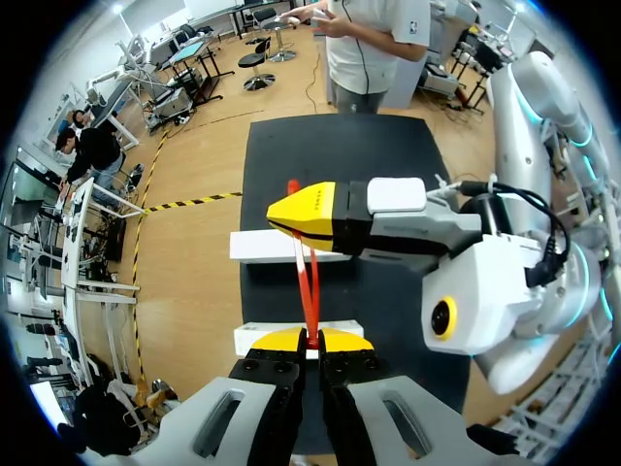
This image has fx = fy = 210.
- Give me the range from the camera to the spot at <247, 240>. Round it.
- 44 cm
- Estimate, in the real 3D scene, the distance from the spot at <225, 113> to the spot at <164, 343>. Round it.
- 224 cm
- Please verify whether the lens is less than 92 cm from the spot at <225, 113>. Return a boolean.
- false
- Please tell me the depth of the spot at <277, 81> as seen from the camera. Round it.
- 177 cm
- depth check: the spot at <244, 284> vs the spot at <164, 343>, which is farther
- the spot at <164, 343>
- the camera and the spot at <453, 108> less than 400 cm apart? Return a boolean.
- true
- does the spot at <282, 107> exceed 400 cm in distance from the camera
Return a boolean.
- false
